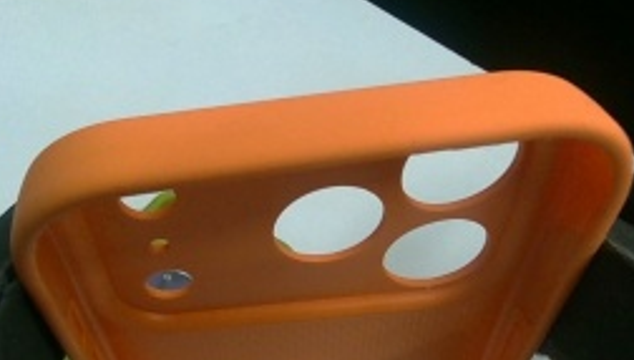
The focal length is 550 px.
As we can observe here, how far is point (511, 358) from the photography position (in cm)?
9.4

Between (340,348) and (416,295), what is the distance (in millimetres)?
16

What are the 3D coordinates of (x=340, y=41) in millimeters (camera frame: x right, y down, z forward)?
(17, -108, 433)

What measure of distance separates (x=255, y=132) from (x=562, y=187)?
0.140 feet

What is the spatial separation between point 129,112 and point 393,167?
0.255m

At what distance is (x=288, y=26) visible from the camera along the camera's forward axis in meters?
0.423

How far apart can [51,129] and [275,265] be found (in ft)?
0.759

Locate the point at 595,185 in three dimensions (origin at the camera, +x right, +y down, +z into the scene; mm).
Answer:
(34, 1, 72)

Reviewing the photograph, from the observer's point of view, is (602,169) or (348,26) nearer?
(602,169)

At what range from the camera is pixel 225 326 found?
0.086m

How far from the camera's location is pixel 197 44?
36.5 cm

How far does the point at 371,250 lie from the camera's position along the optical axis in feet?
0.271

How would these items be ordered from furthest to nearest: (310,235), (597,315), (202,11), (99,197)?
(202,11)
(310,235)
(597,315)
(99,197)

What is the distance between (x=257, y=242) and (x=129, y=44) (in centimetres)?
30.2

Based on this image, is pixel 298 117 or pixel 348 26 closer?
pixel 298 117

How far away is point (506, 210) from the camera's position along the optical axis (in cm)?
8.2

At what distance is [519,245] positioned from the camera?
8.5 cm

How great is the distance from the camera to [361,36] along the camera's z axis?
0.449 meters

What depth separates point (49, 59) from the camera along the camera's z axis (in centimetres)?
30.5

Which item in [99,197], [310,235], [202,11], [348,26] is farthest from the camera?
[348,26]

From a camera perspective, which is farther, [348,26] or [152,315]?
[348,26]

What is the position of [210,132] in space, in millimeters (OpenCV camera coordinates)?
(-12, -5, 61)
